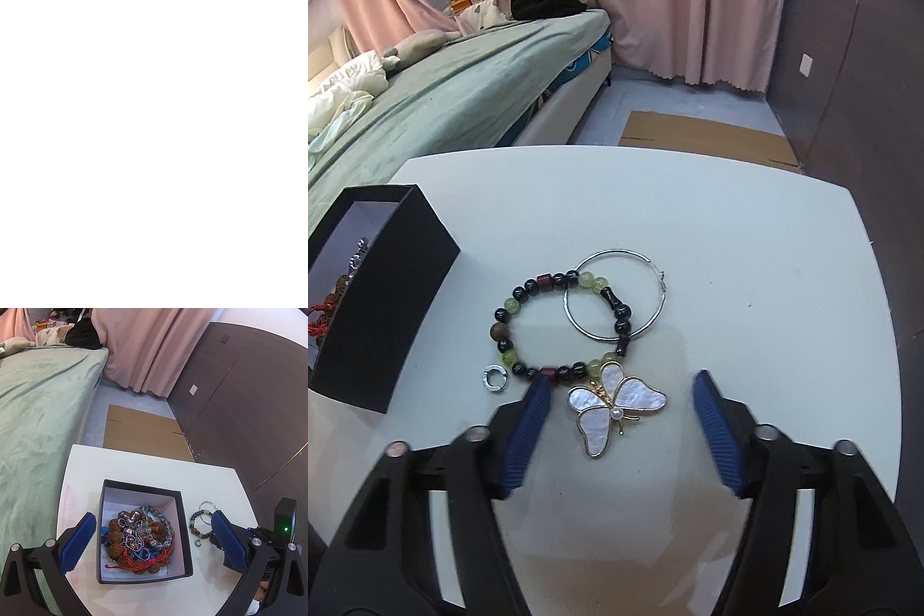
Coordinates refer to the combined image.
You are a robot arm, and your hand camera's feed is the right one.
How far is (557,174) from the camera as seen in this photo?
191 mm

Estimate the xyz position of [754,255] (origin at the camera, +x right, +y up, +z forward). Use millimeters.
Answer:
(79, 30, 150)

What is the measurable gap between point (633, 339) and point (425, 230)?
12.6cm

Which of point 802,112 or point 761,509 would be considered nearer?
point 761,509

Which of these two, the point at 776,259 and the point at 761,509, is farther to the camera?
the point at 776,259

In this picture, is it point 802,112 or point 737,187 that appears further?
point 802,112

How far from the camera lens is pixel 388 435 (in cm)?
11.5

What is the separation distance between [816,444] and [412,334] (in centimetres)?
22.2

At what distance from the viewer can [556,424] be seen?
0.392 ft

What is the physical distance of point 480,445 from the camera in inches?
2.77

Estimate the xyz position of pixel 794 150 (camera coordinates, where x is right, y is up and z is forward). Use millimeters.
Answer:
(710, 627, 876)

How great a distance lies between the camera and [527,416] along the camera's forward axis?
91 millimetres

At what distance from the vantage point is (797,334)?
0.421 feet

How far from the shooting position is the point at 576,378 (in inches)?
5.01

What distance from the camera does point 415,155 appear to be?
10.46 inches

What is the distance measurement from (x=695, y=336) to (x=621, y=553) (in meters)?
0.106

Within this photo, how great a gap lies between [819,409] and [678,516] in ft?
0.271
